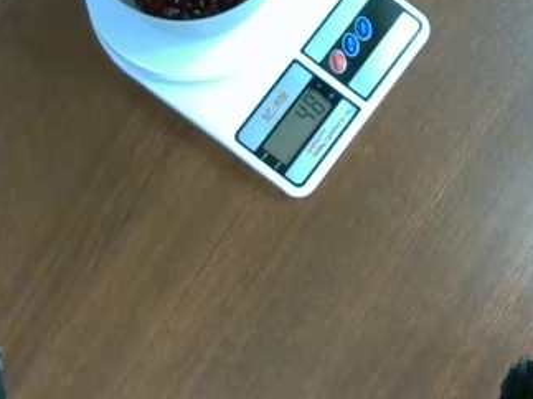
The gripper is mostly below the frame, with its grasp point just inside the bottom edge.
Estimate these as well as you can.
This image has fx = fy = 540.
The sideways correction needed to align the end effector with the scale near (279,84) is 1.3 centimetres right.
The camera's distance to the scale comes out to 35.4 centimetres.
